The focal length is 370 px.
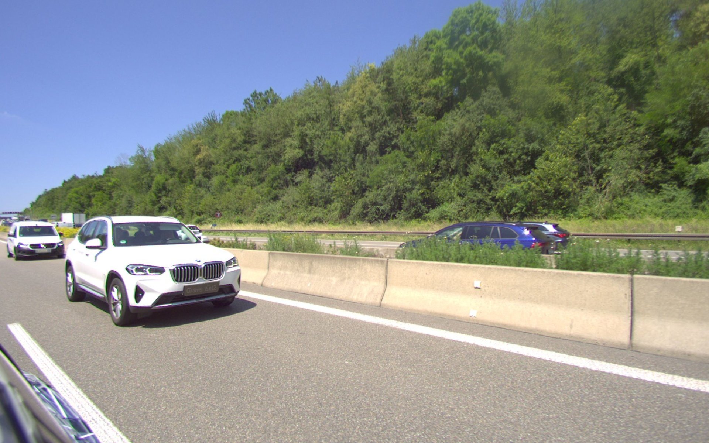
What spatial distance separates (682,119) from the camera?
2567cm

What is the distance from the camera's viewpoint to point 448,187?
39003 millimetres

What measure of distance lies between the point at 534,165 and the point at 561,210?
209 inches

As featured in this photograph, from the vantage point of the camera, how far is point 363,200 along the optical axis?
39710 mm

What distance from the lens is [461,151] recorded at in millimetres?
36321

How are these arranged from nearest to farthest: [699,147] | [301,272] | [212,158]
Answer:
[301,272]
[699,147]
[212,158]

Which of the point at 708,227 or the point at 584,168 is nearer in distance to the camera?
the point at 708,227

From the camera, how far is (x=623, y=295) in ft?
14.2

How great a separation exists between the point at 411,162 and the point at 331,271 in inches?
1355

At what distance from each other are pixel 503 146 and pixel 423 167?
7.57m

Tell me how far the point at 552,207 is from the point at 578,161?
5.08 m

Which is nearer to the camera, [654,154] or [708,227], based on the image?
[708,227]

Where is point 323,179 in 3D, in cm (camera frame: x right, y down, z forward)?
(-389, -603, 5586)

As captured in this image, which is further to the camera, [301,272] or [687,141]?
[687,141]

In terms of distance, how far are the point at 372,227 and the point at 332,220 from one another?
1160 centimetres

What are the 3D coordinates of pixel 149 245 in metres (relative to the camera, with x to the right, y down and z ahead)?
(-3.99, 0.49, 7.36)

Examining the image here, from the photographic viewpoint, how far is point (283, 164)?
5708 cm

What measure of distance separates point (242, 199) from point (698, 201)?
189ft

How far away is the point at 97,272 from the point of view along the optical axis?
615 cm

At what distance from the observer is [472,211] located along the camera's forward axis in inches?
1298

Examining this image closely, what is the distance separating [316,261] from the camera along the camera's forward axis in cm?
777

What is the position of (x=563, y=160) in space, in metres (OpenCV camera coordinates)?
(16.47, -4.42, 28.25)

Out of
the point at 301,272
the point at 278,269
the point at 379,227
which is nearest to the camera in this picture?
the point at 301,272
